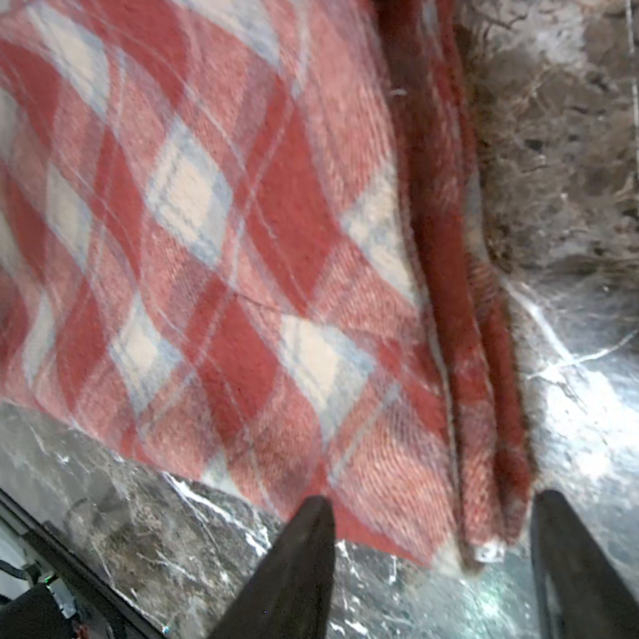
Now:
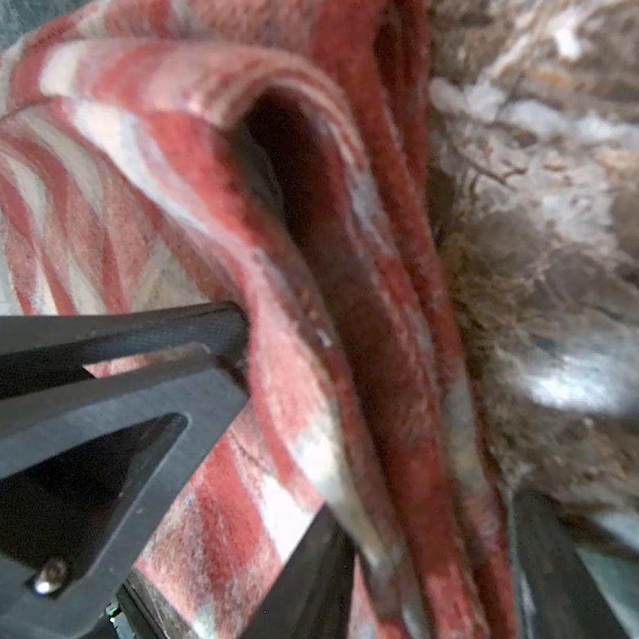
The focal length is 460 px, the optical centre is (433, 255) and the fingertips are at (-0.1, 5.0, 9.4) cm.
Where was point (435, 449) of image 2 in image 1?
[460, 217]
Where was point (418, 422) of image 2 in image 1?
[449, 194]
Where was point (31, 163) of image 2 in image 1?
[5, 74]
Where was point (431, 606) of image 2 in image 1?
[448, 342]
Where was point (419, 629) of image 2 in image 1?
[440, 359]
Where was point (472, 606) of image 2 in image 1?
[478, 344]
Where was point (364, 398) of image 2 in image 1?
[410, 177]
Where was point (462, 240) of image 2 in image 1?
[475, 78]
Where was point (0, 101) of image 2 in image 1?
out of view
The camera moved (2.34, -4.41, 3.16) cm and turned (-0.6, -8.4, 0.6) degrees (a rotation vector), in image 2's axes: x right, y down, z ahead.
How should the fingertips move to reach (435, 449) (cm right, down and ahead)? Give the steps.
Match in image 1: (460, 217)
Lens distortion: small
With the camera's turn undone = (460, 217) rotated by (0.6, 8.4, -0.6) degrees = (528, 211)
Parallax in y = 211 − 449 = -238 px
Pixels from centre = 211 − 255 = -44 px
Depth = (focal length × move down − pixels from centre × move ahead) ÷ parallax = (460 × (-4.41) − (-44) × 3.16) ÷ (-238) = (-2028.6 − (-139.04)) ÷ (-238) = -1889.56 ÷ (-238) = 7.9 cm
Right of the camera ≈ 0.0 cm
Down from the camera ≈ 3.1 cm
From the fingertips = (right, down, depth) − fingertips = (0.0, 3.1, 7.9) − (-0.1, 5.0, 9.4) = (0.1, -1.9, -1.5) cm
Would the fingertips close on that exact spot? no
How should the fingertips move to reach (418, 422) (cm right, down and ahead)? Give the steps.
Match in image 1: (449, 194)
Lens distortion: small
With the camera's turn undone = (449, 194) rotated by (0.6, 8.4, -0.6) degrees = (517, 188)
Parallax in y = 188 − 422 = -234 px
Pixels from centre = 188 − 255 = -67 px
Depth = (focal length × move down − pixels from centre × move ahead) ÷ parallax = (460 × (-4.41) − (-67) × 3.16) ÷ (-234) = (-2028.6 − (-211.72)) ÷ (-234) = -1816.88 ÷ (-234) = 7.8 cm
Right of the camera ≈ -0.3 cm
Down from the camera ≈ 2.6 cm
From the fingertips = (right, down, depth) − fingertips = (-0.3, 2.6, 7.8) − (-0.1, 5.0, 9.4) = (-0.2, -2.4, -1.6) cm
Would the fingertips close on that exact spot? no
